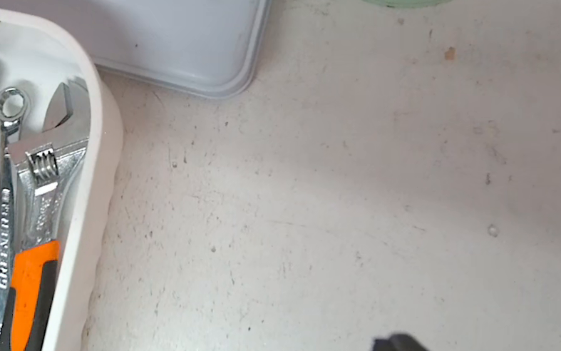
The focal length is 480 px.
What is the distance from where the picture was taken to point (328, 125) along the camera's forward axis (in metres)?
0.263

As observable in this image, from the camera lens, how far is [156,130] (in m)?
0.264

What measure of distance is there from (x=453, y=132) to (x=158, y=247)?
158mm

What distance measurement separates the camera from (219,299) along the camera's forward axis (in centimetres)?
26.1

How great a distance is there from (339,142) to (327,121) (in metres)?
0.011

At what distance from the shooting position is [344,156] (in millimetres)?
263

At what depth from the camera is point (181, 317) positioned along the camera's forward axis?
0.855ft

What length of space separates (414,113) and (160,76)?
0.129m

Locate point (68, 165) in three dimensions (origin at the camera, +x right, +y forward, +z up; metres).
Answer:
(-0.122, 0.260, 0.004)

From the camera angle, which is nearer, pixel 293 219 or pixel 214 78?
pixel 214 78

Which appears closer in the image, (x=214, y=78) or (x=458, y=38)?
(x=214, y=78)

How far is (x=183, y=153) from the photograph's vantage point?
0.865 feet

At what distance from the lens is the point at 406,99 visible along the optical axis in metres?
0.263

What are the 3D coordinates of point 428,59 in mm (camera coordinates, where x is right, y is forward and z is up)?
(72, 264, 56)

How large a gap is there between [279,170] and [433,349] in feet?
0.327

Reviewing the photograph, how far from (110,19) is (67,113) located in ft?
0.195

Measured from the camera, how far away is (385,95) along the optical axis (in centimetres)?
26.3

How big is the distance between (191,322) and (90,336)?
5.7 centimetres

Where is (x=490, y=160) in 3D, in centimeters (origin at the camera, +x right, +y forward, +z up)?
(9.4, 26.2, 1.0)

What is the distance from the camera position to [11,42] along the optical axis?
0.767 ft
